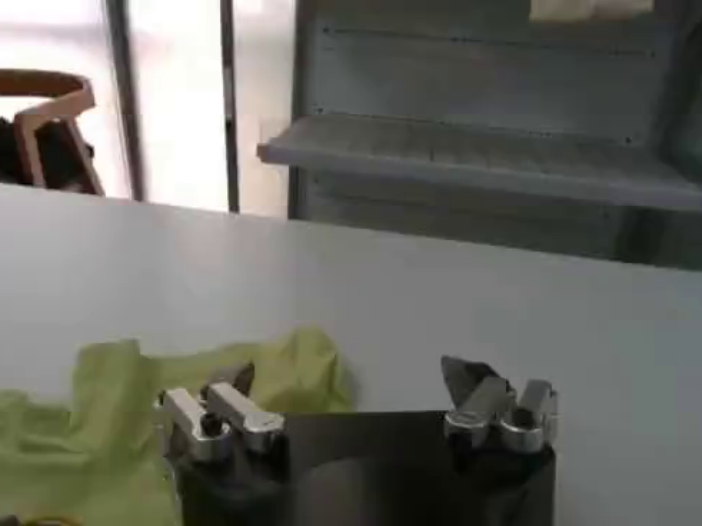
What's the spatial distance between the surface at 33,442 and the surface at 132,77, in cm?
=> I'd say 169.4 cm.
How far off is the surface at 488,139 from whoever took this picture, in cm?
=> The camera is 113.9 cm from the surface at 488,139.
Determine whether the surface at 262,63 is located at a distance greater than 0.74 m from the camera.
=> Yep
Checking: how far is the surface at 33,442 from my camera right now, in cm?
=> That's 20.6 cm.
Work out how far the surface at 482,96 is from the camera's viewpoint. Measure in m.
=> That's 1.221 m.
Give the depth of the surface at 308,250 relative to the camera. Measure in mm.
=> Depth: 402 mm.
